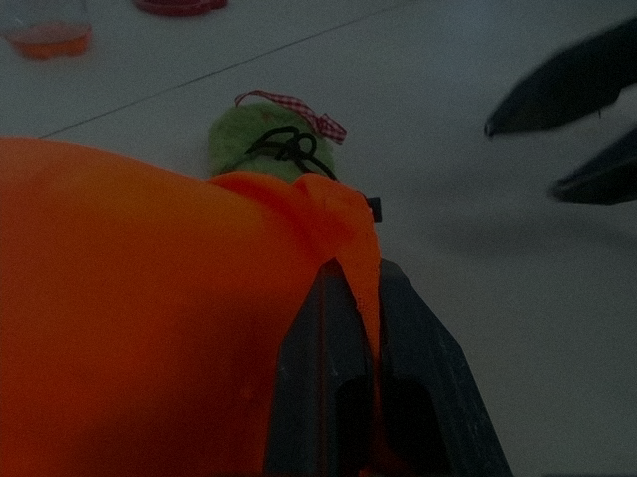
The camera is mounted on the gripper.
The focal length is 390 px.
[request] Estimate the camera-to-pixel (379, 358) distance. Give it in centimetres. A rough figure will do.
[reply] 7 cm
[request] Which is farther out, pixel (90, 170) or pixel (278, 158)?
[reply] pixel (278, 158)
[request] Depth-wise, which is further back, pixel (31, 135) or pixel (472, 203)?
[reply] pixel (31, 135)
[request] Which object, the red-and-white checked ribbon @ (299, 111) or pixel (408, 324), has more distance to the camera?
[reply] the red-and-white checked ribbon @ (299, 111)
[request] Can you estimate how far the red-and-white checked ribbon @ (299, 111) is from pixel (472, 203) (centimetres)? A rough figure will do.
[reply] 10 cm
